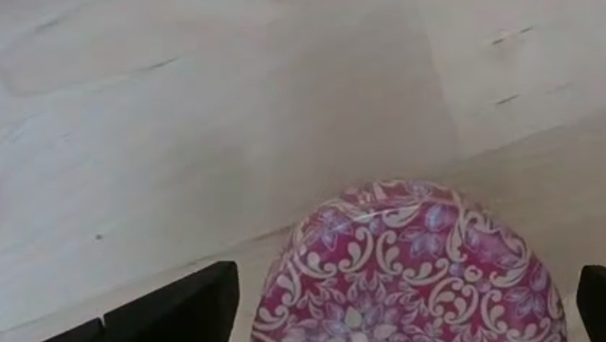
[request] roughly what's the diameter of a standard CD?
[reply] About 12 cm
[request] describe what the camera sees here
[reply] A rounded pink item with a white and purple floral scroll pattern sits on a pale wood surface, with dark gripper fingers at the lower edges.
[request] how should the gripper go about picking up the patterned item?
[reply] Center the fingers on opposite sides of it and close gently, since its surface looks smooth and may slip.
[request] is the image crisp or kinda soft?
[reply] It's a bit soft, with fine detail slightly blurred.
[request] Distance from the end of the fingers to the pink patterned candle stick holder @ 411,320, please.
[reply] About 0.025 m.
